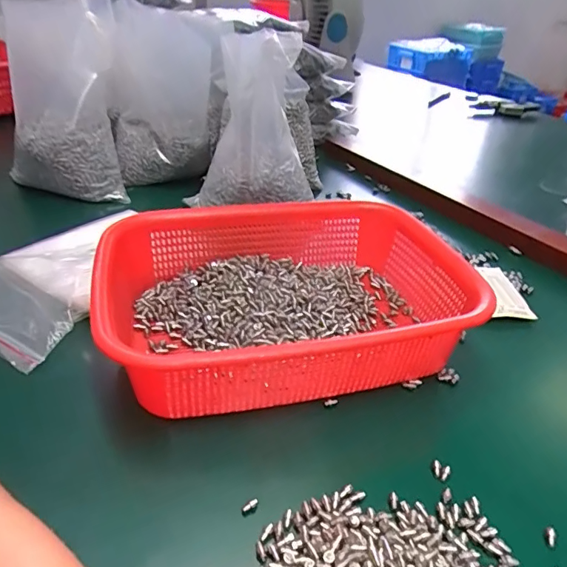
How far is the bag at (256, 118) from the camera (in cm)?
52.4
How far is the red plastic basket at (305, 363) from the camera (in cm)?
39.4
